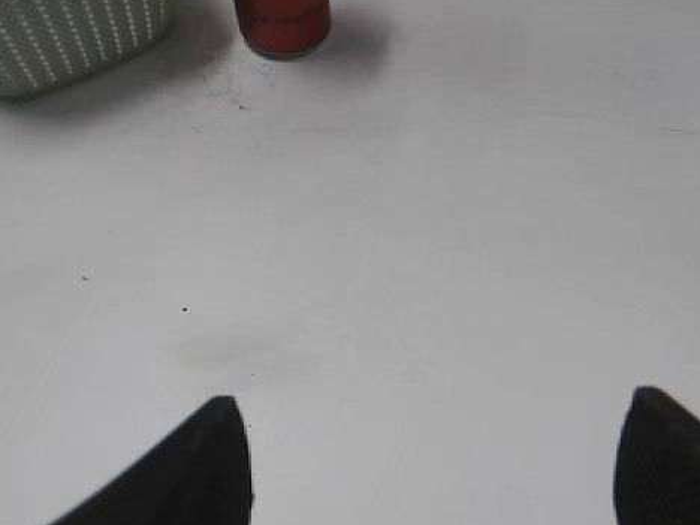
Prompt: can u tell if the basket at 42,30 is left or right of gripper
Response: Left.

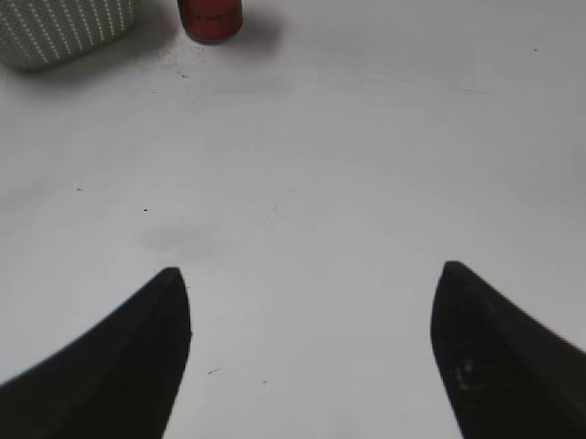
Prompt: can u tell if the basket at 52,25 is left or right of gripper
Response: Left.

